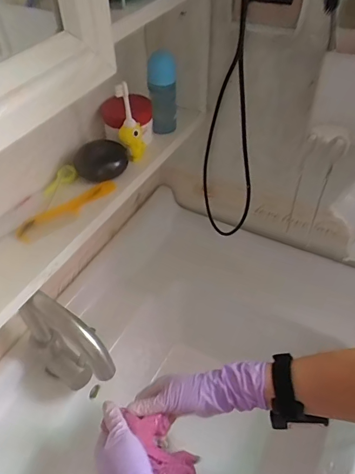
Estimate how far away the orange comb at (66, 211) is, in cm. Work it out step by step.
Endpoints: (16, 236), (113, 182)
Actual span ≈ 13.5 cm
Span in pixels = √((113 - 16)² + (236 - 182)²) = 111 px
Focal length ≈ 390 px
Distance from the camera = focal length × actual span / span in pixels = 390 × 13.5 / 111 = 47.4 cm
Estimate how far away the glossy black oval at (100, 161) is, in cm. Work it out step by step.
Endpoints: (72, 160), (128, 160)
Actual span ≈ 7.3 cm
Span in pixels = 128 - 72 = 56 px
Distance from the camera = focal length × actual span / span in pixels = 390 × 7.3 / 56 = 50.8 cm
